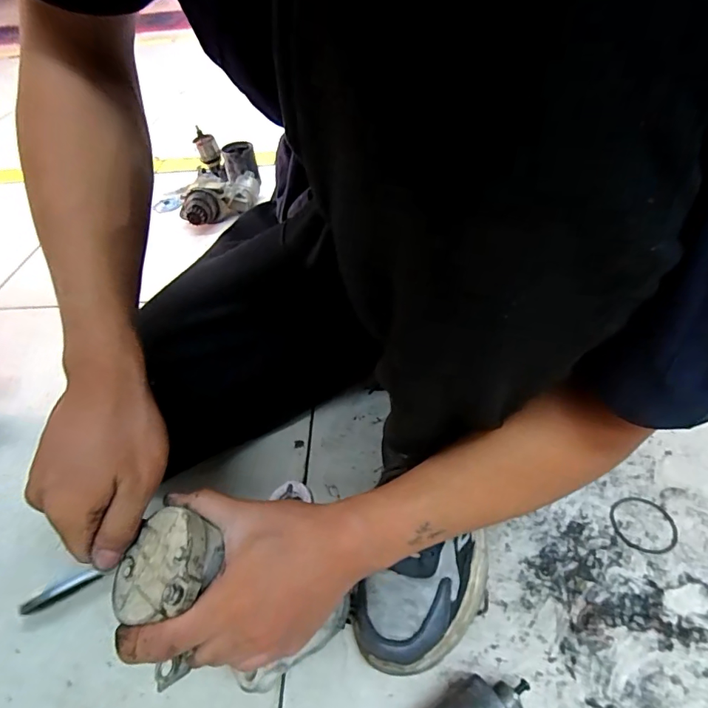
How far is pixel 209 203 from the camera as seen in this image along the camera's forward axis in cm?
90.6

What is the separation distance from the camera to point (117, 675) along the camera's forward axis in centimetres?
39.3

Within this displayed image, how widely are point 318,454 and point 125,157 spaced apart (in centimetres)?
36.0

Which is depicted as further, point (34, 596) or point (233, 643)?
point (34, 596)

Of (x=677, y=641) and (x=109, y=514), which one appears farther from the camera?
(x=677, y=641)

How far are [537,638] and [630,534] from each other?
14.3 centimetres

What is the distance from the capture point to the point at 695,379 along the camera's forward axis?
22.0 centimetres

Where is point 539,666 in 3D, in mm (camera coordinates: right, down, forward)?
(154, 260, 376)

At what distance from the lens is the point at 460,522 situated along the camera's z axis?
11.76 inches

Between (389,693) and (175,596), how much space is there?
23.1 centimetres

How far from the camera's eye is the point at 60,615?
0.426m

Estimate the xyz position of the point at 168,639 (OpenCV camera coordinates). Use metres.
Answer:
(-0.096, 0.149, 0.235)

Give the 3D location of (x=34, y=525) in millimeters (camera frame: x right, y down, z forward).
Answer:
(-360, 193, 507)

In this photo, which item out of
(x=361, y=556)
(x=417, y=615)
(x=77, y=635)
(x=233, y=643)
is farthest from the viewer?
(x=77, y=635)

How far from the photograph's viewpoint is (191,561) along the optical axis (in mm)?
255

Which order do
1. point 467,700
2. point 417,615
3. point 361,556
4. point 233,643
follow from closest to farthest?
point 233,643
point 361,556
point 467,700
point 417,615

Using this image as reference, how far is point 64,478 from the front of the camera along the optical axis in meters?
0.258

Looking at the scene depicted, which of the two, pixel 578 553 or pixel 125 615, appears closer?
pixel 125 615

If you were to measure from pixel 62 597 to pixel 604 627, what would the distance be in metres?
0.498

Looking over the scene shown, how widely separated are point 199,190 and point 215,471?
2.042 feet

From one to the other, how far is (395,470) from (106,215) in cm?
30.1

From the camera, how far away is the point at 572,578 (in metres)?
0.418

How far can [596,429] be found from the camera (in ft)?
0.965
